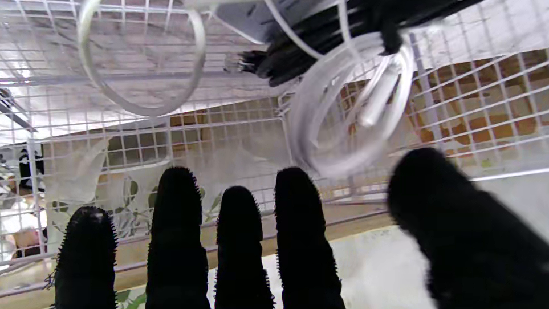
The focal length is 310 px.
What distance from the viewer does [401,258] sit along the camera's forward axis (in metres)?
0.648

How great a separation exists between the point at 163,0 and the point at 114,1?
3.2cm

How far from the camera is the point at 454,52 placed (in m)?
0.431

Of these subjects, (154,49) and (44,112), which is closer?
(154,49)

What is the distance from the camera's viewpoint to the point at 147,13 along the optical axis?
0.723 ft

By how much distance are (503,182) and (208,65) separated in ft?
2.245

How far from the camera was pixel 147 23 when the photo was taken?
231mm

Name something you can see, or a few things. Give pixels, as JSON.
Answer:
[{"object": "black cable", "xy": [385, 4]}, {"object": "white coil", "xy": [346, 122]}]

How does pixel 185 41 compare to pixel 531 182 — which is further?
pixel 531 182

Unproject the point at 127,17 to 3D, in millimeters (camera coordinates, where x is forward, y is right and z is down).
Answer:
(219, -106, -99)

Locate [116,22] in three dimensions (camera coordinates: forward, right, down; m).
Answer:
(0.221, -0.116, -0.097)

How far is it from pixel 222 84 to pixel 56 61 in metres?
0.189

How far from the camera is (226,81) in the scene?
1.285 feet

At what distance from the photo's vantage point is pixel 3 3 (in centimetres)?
17.7

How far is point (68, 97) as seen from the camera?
0.324m

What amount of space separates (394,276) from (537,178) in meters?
0.379

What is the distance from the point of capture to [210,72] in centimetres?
35.0
